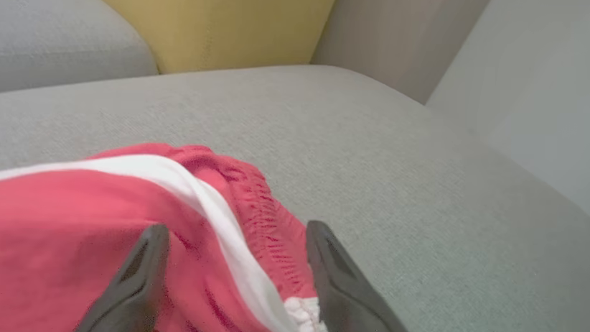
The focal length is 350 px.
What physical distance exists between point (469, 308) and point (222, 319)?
0.215 m

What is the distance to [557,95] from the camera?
29.34 inches

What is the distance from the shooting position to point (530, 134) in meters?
0.788

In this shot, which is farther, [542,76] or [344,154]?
[542,76]

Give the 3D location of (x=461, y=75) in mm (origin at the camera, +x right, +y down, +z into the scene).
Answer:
(359, -195, 856)

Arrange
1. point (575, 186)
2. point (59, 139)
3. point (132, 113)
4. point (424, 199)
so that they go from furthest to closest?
point (575, 186)
point (424, 199)
point (132, 113)
point (59, 139)

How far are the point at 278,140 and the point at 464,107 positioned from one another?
0.657m

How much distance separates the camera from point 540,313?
28.2 cm

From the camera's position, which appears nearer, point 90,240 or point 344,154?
point 90,240

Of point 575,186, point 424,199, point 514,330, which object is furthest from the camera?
point 575,186

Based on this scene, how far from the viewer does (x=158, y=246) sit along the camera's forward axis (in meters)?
0.088

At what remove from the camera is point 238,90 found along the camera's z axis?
0.406 m

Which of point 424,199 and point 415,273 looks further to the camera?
point 424,199

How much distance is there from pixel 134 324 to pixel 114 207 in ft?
0.154

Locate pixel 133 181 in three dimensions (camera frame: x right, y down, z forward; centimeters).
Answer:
(-5.4, 0.5, 11.2)

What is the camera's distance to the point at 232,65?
0.608 metres

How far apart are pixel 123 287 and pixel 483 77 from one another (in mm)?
897

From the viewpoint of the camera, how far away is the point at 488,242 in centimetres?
33.4

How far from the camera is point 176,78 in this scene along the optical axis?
15.45 inches

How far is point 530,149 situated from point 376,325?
2.800 ft

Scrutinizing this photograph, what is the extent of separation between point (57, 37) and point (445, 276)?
53.0 centimetres

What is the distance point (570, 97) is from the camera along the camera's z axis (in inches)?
28.79

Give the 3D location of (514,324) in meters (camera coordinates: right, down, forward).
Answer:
(0.155, 0.113, 0.261)
